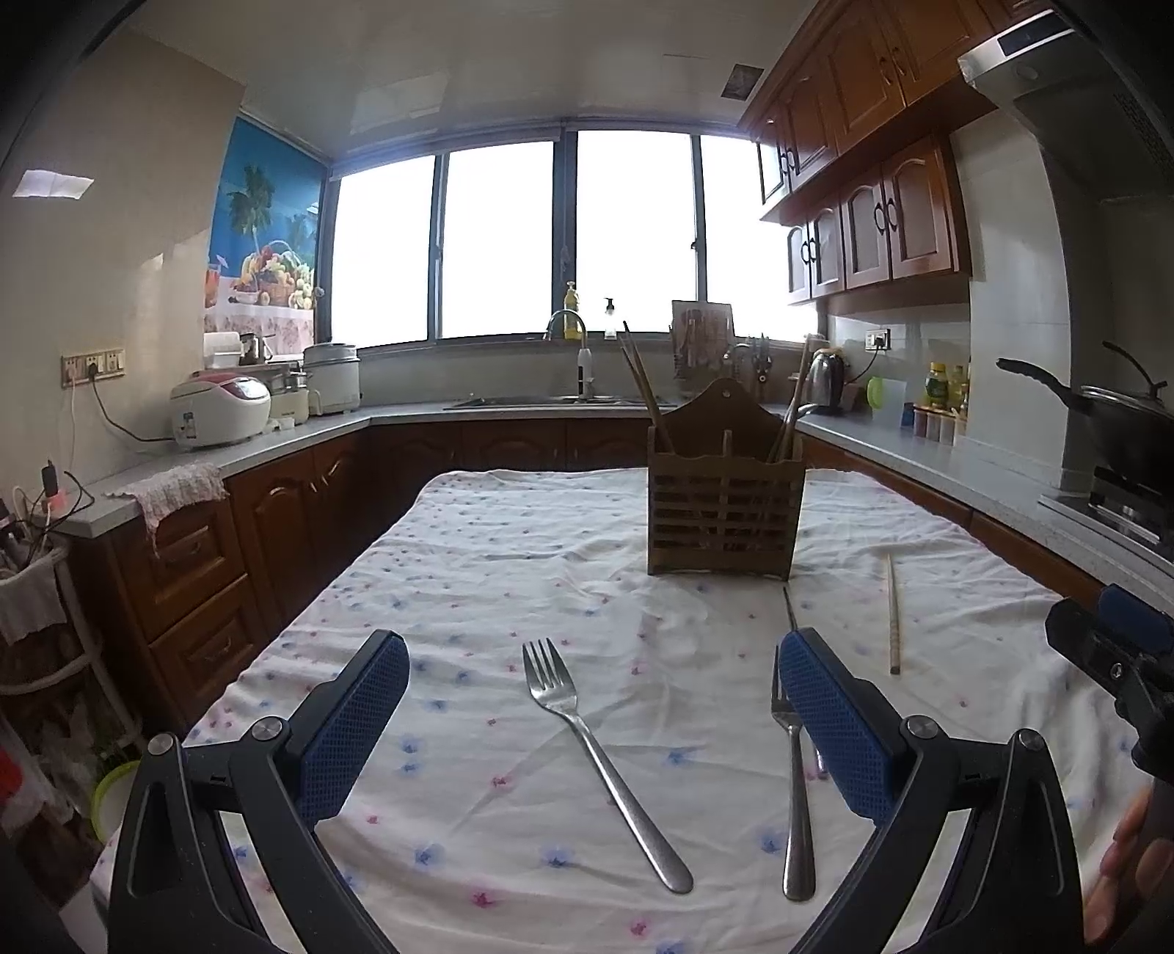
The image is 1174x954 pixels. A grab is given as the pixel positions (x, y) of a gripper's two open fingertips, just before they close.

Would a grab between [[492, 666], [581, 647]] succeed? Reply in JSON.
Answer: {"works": true}

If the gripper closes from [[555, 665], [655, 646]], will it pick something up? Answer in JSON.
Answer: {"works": false, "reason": "finger_hits_object"}

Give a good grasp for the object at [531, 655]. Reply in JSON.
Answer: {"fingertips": [[497, 671], [586, 655]]}

